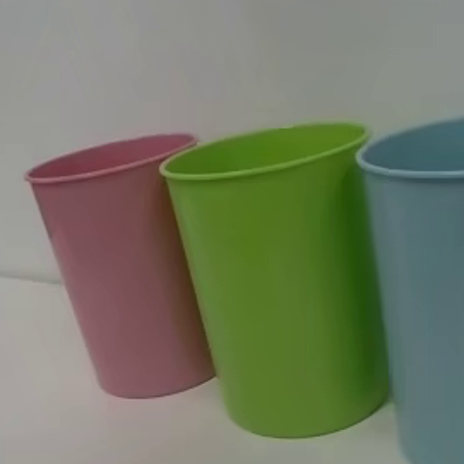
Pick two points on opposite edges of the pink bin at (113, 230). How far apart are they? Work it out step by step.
Real span ≈ 26.4 cm
Edge pixels: (107, 145), (169, 392)
Apparent span = √((169 - 107)² + (392 - 145)²) = 255 px
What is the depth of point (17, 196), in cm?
100.7
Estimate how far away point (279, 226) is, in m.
0.47
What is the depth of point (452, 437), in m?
0.45
